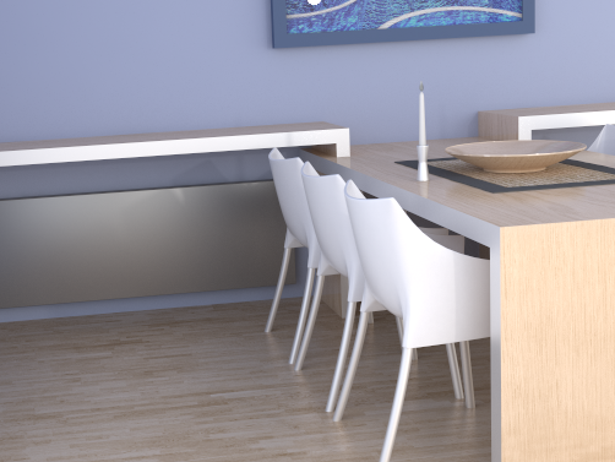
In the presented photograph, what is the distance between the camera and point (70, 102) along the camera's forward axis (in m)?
4.89

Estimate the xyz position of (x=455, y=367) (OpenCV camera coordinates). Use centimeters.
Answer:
(50, 46, 376)

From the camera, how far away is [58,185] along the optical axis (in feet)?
16.2

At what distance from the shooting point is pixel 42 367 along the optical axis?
425 centimetres

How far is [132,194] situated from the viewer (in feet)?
16.2

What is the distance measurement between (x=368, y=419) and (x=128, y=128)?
2040 mm

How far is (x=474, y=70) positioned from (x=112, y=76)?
1.73 meters

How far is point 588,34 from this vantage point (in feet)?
17.8

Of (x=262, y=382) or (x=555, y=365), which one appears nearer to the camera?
(x=555, y=365)

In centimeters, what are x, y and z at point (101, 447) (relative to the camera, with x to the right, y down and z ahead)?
(-65, 68, 337)

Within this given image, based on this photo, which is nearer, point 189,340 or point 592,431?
point 592,431

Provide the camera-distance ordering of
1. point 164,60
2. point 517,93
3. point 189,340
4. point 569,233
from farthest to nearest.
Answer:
point 517,93, point 164,60, point 189,340, point 569,233

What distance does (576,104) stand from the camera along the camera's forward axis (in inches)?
214

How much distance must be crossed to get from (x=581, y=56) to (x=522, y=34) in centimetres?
32

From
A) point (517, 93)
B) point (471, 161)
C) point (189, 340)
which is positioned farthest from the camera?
point (517, 93)

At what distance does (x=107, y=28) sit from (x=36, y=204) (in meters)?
0.86

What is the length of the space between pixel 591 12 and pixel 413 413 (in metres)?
2.62

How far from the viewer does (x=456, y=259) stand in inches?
122

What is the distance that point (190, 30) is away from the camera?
195 inches

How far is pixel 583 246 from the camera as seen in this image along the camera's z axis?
299 centimetres

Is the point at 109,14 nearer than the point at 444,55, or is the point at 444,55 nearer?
the point at 109,14

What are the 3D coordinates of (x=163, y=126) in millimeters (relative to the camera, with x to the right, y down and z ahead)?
(-668, -483, 5003)

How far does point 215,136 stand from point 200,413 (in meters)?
1.41
